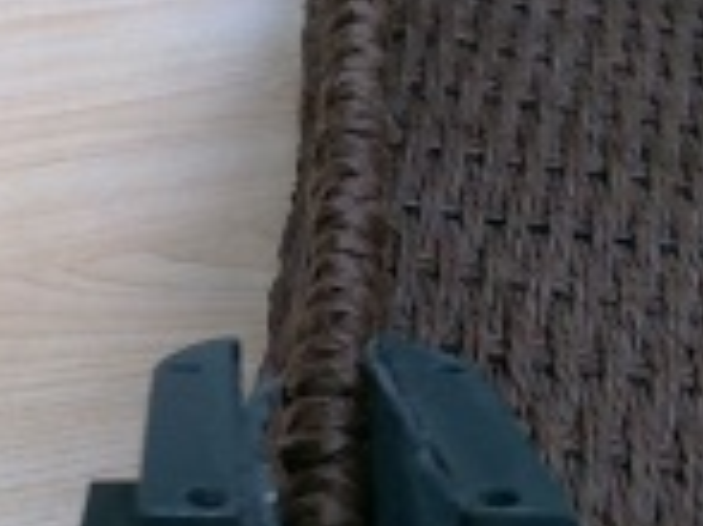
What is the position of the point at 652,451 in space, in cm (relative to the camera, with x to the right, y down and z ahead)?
(6.6, 4.3, 24.1)

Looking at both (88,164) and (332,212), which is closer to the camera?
(332,212)

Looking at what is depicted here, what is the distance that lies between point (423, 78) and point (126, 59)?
9.0 centimetres

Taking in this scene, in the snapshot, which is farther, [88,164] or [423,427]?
[88,164]

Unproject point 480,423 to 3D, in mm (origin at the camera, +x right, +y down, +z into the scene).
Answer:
(11, 14, 94)

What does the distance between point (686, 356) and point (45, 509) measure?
0.156m

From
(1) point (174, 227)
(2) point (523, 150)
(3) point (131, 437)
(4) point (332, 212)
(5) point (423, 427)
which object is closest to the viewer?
(5) point (423, 427)

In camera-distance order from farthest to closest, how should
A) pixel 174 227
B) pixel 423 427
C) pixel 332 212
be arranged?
pixel 174 227 > pixel 332 212 > pixel 423 427

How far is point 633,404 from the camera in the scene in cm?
24.9

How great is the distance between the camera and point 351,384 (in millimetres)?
117

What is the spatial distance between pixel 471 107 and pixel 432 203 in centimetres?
4.2

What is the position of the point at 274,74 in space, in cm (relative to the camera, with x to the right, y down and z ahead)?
(-2.5, -5.8, 33.0)

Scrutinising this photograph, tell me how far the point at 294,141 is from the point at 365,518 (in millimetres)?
219

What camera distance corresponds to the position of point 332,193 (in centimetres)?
15.5

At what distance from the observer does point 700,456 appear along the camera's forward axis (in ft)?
0.795

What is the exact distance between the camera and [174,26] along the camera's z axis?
0.336 metres

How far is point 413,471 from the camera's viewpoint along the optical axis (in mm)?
89

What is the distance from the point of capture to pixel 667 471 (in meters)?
0.238

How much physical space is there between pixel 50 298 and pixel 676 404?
0.499ft

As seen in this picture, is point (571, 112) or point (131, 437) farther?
point (571, 112)

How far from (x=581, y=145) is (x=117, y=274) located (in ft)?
0.440

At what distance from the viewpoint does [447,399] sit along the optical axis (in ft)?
0.325

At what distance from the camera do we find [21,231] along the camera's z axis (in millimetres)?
266
